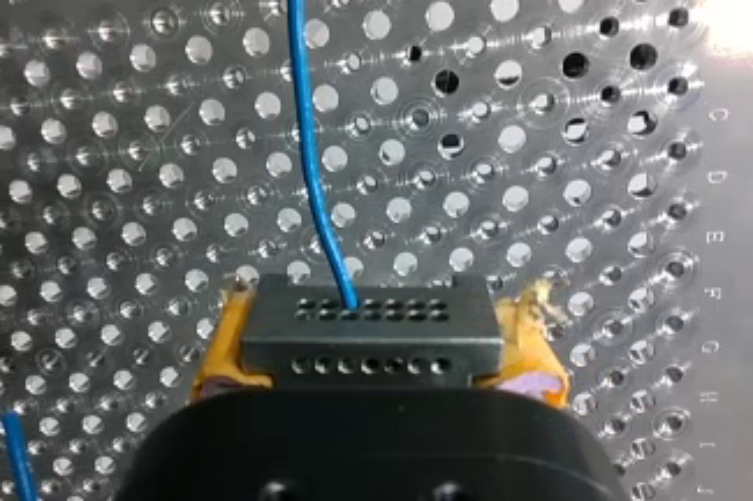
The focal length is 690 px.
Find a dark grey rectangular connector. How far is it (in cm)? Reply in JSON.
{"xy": [420, 332], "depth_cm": 11.9}
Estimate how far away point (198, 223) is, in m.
0.252
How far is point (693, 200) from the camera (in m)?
0.226
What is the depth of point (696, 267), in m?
0.234
